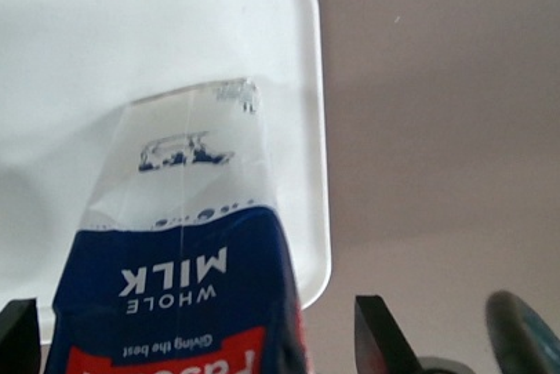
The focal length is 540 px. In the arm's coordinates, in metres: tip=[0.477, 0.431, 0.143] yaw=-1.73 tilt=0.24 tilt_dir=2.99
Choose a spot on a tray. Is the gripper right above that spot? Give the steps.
Tray: pixel (64, 42)
Spot straight below the gripper: (209, 131)
Gap right in the image ≈ -0.070 m
Gap up in the image ≈ 0.054 m
Image right, in the arm's axes = (cos(yaw), sin(yaw)) = (cos(-1.73), sin(-1.73)) = (-0.159, -0.987)
Image up, in the arm's axes = (-sin(yaw), cos(yaw)) = (0.987, -0.159)
Move = gap right × image right + gap up × image up = -0.070 × (-0.159, -0.987) + 0.054 × (0.987, -0.159) = (0.064, 0.061) m
New position = tip + move = (0.477, 0.431) + (0.064, 0.061) = (0.541, 0.492) m
Distance to move = √(0.064² + 0.061²) = 0.088 m
Lined up (within 0.02 m)? 0.088 ≥ 0.02, so no
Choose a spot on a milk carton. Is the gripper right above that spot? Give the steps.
Milk carton: pixel (181, 316)
Spot straight below the gripper: (209, 131)
Gap right in the image ≈ -0.002 m
Gap up in the image ≈ 0.017 m, after correcting for the viewing angle (in raw pixels, the point is below the landing spot)
Image right, in the arm's axes = (cos(yaw), sin(yaw)) = (cos(-1.73), sin(-1.73)) = (-0.159, -0.987)
Image up, in the arm's axes = (-sin(yaw), cos(yaw)) = (0.987, -0.159)
Move = gap right × image right + gap up × image up = -0.002 × (-0.159, -0.987) + 0.017 × (0.987, -0.159) = (0.017, -0.001) m
New position = tip + move = (0.477, 0.431) + (0.017, -0.001) = (0.494, 0.430) m
Distance to move = √(0.017² + (-0.001)²) = 0.017 m
Lined up (within 0.02 m)? 0.017 < 0.02, so yes
